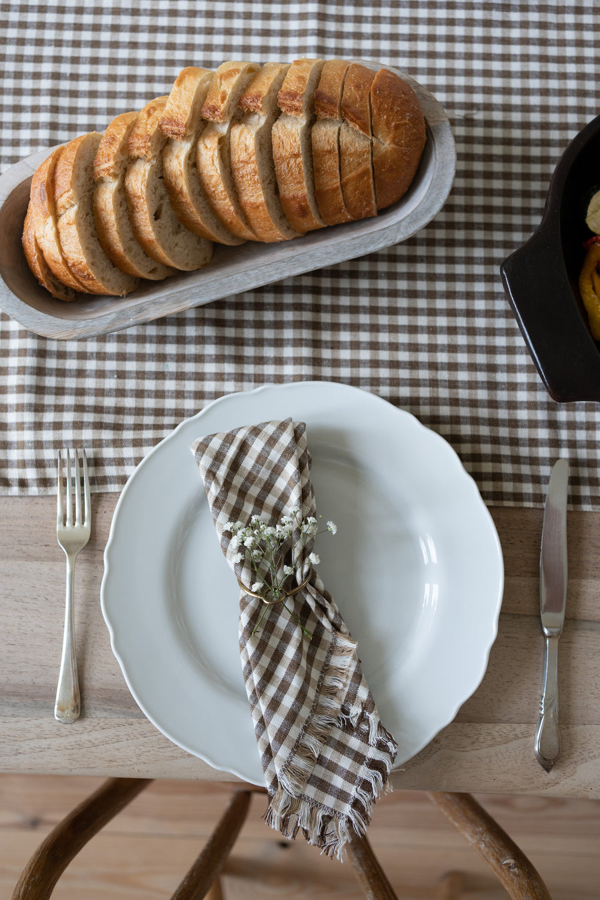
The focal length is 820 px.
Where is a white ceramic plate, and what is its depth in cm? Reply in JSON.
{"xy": [366, 568], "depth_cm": 58.6}
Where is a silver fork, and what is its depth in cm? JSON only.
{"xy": [70, 547], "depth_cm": 59.3}
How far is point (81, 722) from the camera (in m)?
0.587
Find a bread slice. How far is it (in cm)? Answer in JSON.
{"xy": [219, 146], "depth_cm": 52.6}
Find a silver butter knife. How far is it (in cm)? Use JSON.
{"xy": [551, 613], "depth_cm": 58.2}
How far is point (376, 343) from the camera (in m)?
0.616
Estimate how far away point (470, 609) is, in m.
0.564
